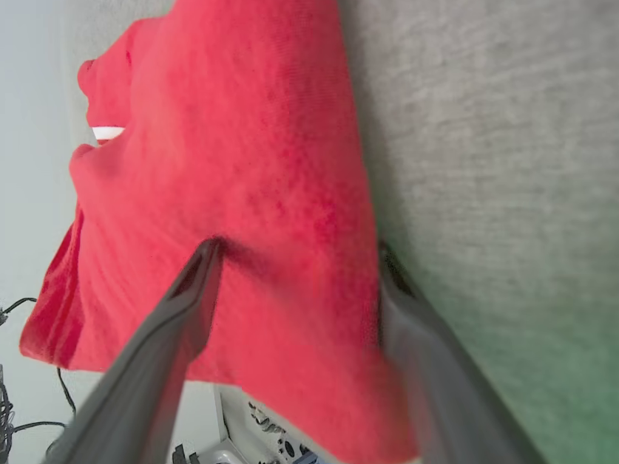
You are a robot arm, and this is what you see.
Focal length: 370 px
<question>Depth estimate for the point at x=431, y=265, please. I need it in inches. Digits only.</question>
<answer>3.5</answer>
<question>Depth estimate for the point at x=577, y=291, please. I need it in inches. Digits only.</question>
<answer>2.7</answer>
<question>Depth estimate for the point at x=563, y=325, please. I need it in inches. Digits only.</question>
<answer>2.8</answer>
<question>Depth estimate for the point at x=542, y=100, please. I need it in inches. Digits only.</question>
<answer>2.5</answer>
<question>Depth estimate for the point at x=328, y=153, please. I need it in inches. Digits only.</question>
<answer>3.5</answer>
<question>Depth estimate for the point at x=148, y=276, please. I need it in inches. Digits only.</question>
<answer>5.8</answer>
